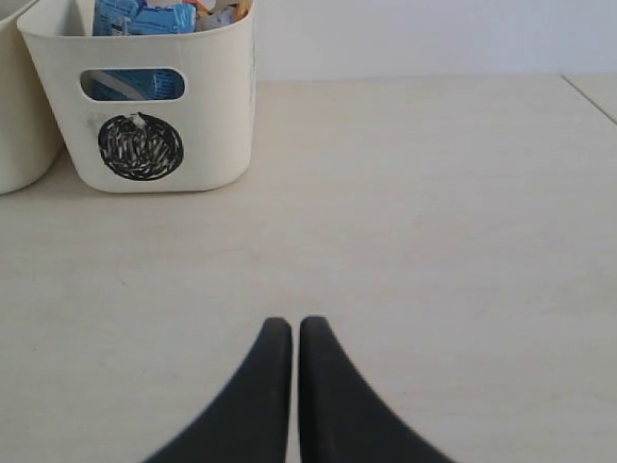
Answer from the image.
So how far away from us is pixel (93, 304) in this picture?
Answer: 36.4 centimetres.
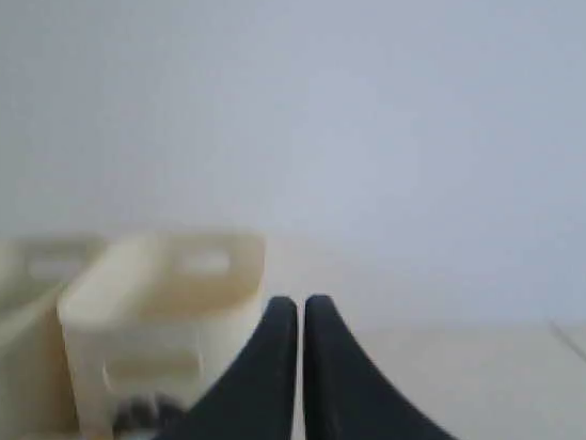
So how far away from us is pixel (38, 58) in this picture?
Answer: 61.2 centimetres.
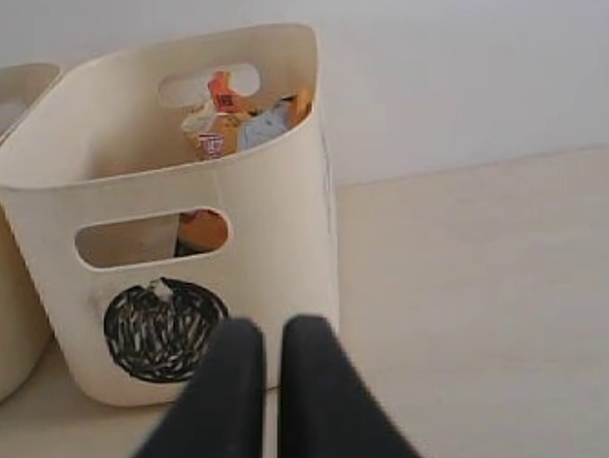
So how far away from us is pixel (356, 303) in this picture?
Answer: 56.8 centimetres.
